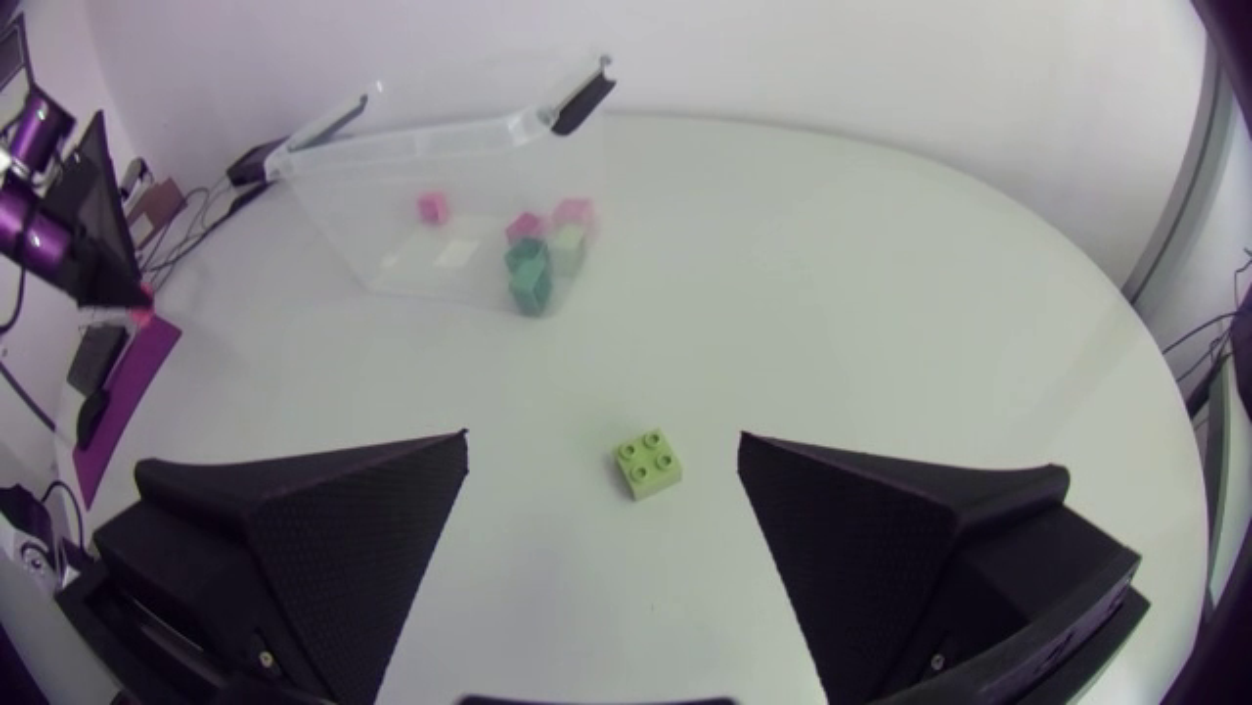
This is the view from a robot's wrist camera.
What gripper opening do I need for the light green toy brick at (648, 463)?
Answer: ~1.2in
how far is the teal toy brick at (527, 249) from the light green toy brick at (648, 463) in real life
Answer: ~6.8in
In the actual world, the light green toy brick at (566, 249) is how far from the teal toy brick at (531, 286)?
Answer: ~1.6in
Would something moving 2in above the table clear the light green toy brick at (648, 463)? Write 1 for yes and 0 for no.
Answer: 1
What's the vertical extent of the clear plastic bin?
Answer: ~7.1in
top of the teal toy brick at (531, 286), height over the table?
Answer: ~1.9in
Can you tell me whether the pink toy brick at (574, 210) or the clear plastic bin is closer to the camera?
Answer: the clear plastic bin
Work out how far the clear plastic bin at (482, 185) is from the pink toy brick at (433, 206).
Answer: ~2.2in
